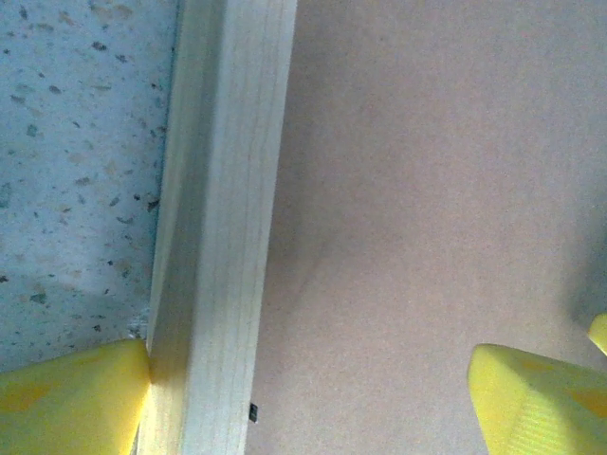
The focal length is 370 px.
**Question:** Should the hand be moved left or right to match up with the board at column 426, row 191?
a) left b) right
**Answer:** b

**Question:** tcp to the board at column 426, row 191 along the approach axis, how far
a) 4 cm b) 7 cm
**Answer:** b

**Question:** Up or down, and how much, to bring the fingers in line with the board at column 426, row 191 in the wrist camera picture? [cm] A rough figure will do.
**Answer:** Up: 2 cm.

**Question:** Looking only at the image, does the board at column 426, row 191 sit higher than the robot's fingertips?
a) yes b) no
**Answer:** a

